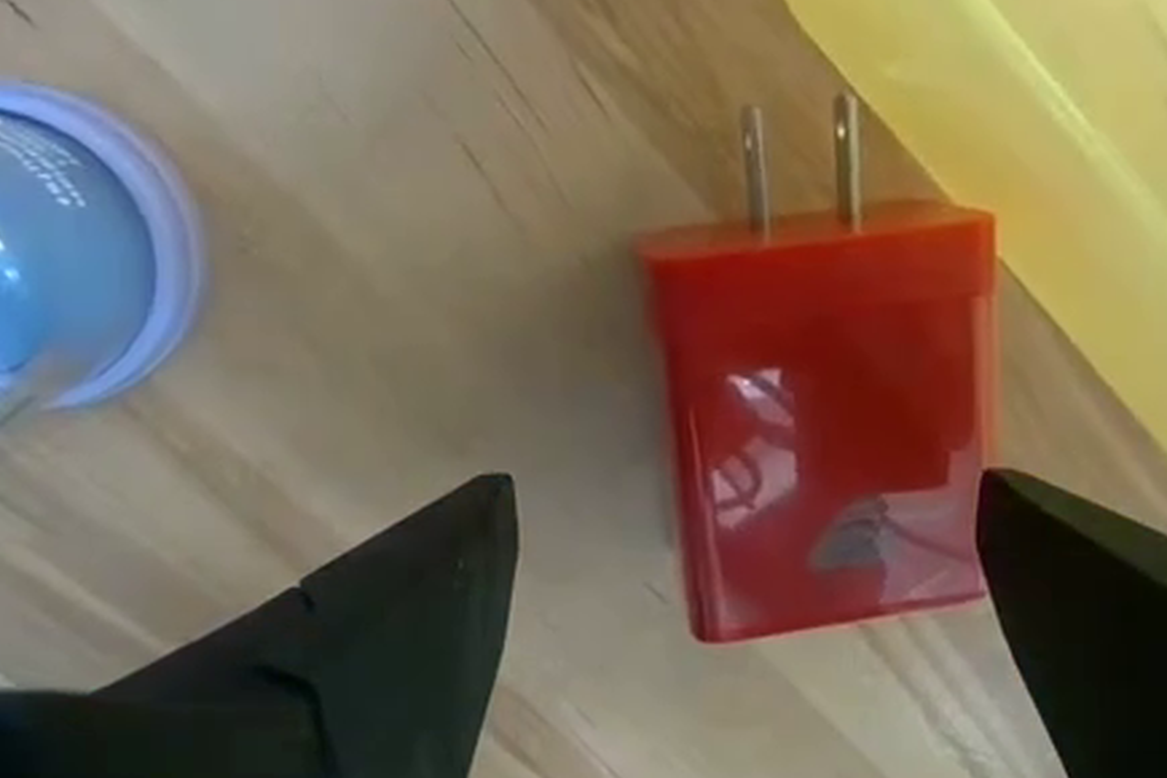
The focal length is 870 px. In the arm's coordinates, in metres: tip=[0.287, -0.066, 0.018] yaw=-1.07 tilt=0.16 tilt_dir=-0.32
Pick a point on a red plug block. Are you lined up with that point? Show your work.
Red plug block: at (827, 419)
Where the gripper would land: (760, 493)
Gap right in the picture ≈ 0.009 m
Gap up in the picture ≈ 0.010 m
Picture right, in the arm's axes = (cos(yaw), sin(yaw)) = (cos(-1.07), sin(-1.07)) = (0.480, -0.877)
Picture up, in the arm's axes = (-sin(yaw), cos(yaw)) = (0.877, 0.480)
Move = gap right · picture right + gap up · picture up = 0.009 · (0.480, -0.877) + 0.010 · (0.877, 0.480) = (0.013, -0.003) m
Goal = tip + move = (0.287, -0.066) + (0.013, -0.003) = (0.300, -0.069) m
Distance to move = √(0.013² + (-0.003)²) = 0.013 m
Lined up (within 0.02 m)? 0.013 < 0.02, so yes
